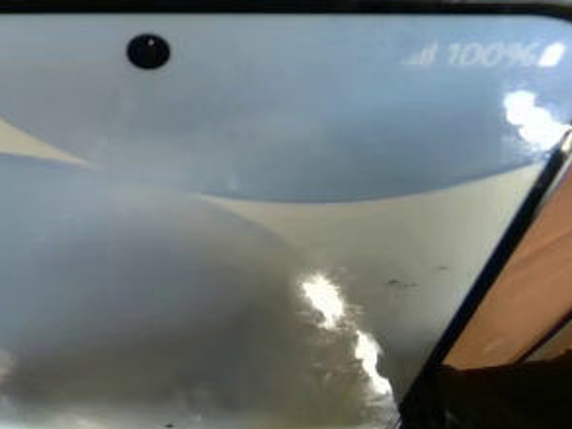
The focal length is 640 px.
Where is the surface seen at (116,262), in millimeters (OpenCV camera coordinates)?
(-20, 6, 72)

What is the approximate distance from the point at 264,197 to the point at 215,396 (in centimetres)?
3.9

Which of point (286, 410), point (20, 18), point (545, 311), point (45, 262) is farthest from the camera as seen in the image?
point (545, 311)

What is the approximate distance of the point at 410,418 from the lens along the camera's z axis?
0.341 feet

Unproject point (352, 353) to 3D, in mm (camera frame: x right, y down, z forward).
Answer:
(8, 19, 91)

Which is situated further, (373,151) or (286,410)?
(286,410)

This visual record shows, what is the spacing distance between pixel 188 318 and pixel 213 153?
0.027 metres

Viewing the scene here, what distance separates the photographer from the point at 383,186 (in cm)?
7.0

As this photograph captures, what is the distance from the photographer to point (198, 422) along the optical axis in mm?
98

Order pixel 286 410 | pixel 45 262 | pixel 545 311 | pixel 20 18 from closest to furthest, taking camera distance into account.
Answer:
pixel 20 18
pixel 45 262
pixel 286 410
pixel 545 311

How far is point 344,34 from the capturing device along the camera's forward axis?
0.056m

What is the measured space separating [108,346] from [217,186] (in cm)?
3.1

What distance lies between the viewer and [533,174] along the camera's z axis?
0.236ft

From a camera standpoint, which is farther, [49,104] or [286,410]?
[286,410]

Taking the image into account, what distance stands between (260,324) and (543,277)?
8.81 inches

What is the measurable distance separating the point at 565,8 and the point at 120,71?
1.54 inches

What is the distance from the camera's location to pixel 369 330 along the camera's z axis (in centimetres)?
8.8

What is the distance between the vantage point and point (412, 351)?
93mm

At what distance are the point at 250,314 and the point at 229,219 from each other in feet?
0.057

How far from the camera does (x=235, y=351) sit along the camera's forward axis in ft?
0.285

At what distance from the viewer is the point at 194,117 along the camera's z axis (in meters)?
0.059

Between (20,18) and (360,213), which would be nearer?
(20,18)

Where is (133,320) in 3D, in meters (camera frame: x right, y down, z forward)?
(-0.019, 0.013, 0.079)
